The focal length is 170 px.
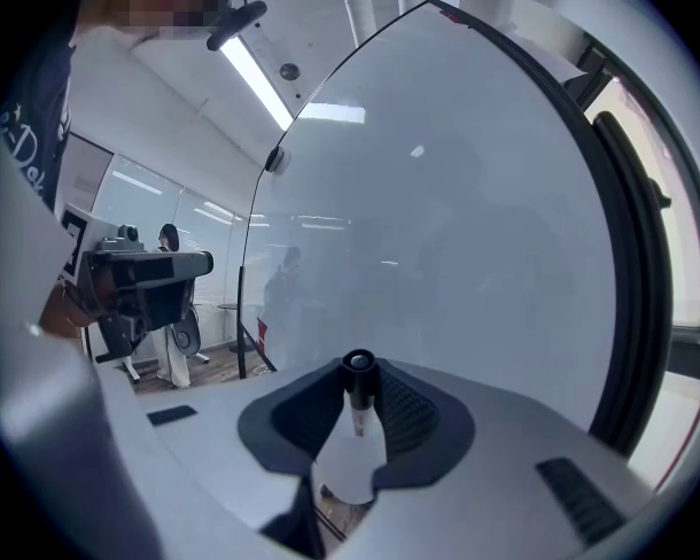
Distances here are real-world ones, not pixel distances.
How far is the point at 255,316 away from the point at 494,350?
673 millimetres

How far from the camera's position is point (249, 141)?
90.59 inches

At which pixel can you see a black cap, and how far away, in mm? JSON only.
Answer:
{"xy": [357, 370], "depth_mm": 96}

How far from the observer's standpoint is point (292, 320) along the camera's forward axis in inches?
13.11

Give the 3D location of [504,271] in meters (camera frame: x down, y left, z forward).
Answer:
(-0.005, -0.102, 0.090)

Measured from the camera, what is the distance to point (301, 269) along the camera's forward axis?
1.044 feet

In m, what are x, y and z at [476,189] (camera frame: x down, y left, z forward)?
(-0.069, -0.096, 0.104)

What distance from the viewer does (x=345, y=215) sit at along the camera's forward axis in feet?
0.744

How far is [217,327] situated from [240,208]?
223.0 cm

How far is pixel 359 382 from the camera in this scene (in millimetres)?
97

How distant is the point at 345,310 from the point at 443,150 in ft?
0.659

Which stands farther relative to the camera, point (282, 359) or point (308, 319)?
point (282, 359)

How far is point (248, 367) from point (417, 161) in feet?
9.347

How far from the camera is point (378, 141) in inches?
7.39

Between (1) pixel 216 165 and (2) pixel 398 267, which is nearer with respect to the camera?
(2) pixel 398 267

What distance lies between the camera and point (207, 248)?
2.423m

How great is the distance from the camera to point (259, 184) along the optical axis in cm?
88.0
